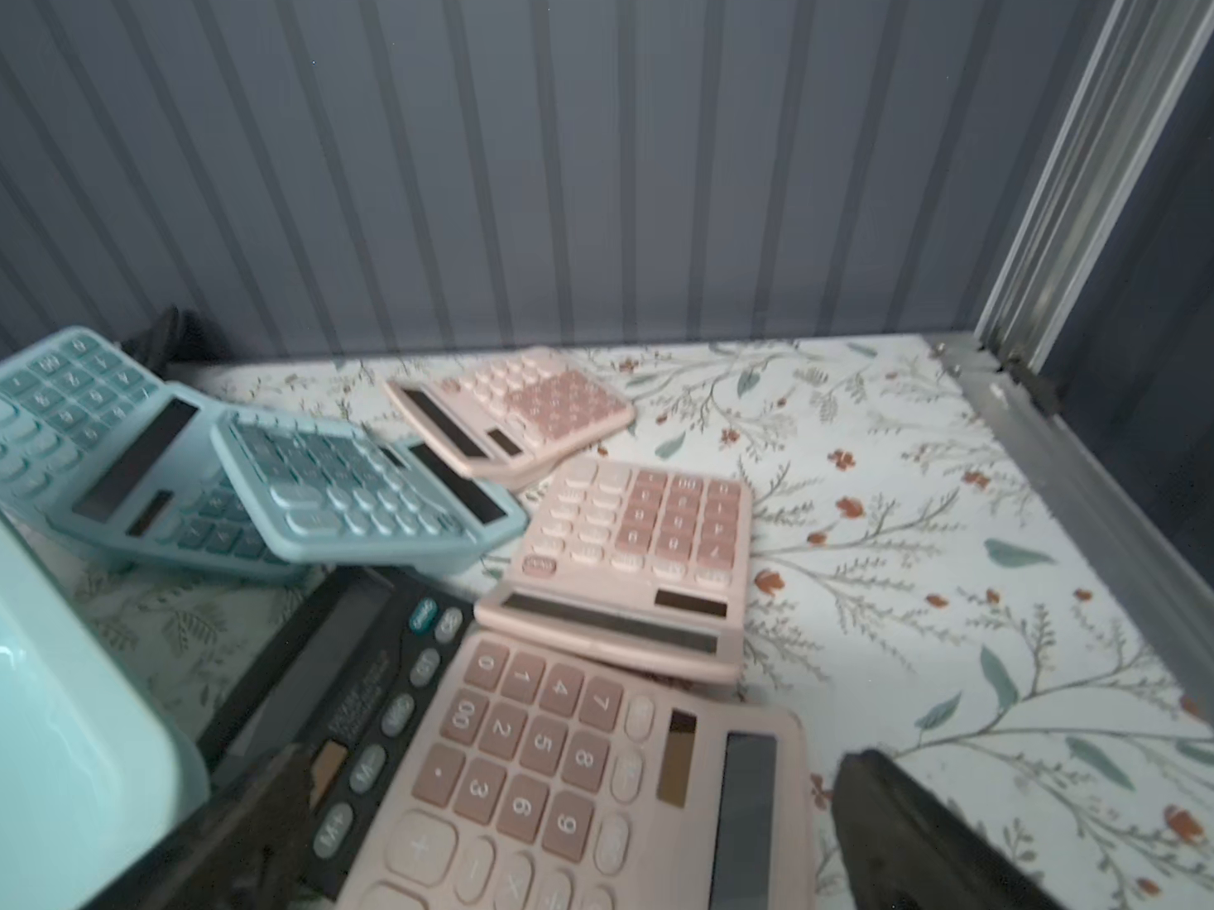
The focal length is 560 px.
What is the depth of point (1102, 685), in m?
0.254
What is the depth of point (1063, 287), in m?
0.401
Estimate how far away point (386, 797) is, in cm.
21.2
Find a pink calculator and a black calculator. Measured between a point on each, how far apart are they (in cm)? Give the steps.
Pink calculator: pixel (539, 773), depth ≈ 21.5 cm
Black calculator: pixel (357, 663), depth ≈ 26.1 cm
Difference in the image plane ≈ 9.2 cm
Depth difference = 26.1 - 21.5 = 4.6 cm
Straight-line distance = √(difference in the image plane² + depth difference²) = √(9.2² + 4.6²) = 10.3 cm
